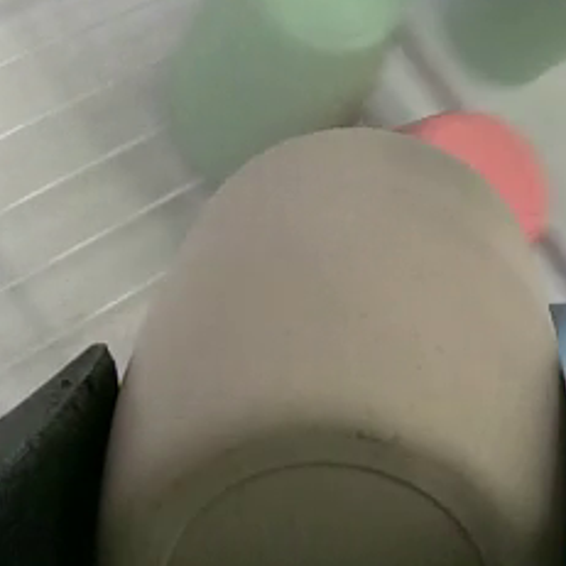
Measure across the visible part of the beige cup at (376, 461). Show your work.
True span ~ 5.4 cm
Edge pixels: (111, 441), (565, 476)
Span in the image = sqrt((565 - 111)**2 + (476 - 441)**2) = 455 px
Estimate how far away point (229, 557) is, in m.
0.103
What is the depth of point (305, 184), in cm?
14.5
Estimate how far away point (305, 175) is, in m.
0.148
